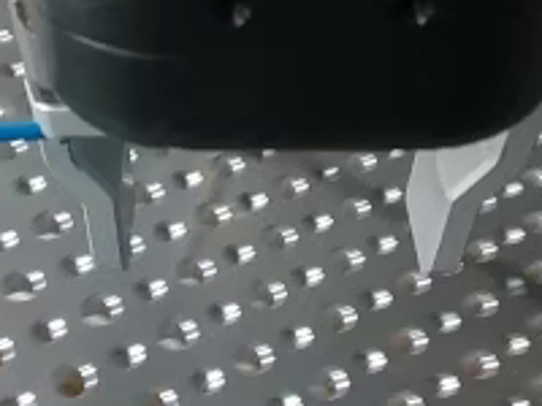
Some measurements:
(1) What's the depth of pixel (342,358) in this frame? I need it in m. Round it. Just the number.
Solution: 0.22
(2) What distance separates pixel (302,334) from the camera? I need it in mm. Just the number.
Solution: 217
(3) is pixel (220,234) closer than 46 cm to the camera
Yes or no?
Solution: yes
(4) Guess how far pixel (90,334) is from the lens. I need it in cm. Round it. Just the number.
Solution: 20
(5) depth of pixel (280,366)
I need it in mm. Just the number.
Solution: 211
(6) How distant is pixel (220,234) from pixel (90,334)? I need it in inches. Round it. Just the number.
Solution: 2
